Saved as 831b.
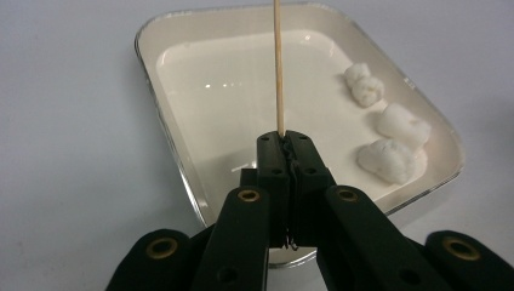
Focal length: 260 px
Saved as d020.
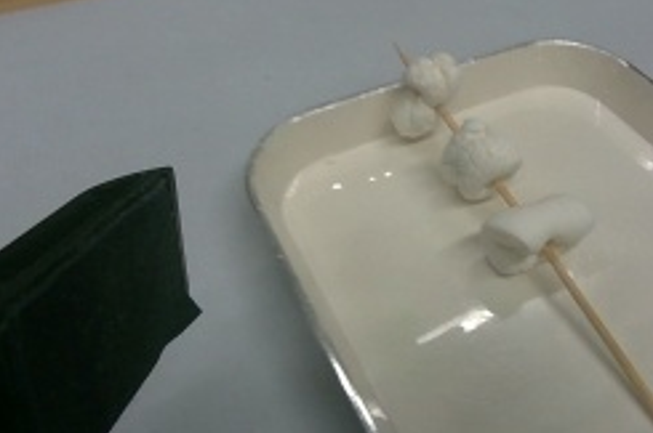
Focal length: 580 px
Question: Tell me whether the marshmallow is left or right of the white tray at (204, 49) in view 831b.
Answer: Right

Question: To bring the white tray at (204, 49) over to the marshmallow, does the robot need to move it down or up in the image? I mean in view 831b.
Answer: Down

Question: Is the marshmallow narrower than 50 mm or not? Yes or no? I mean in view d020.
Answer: Yes

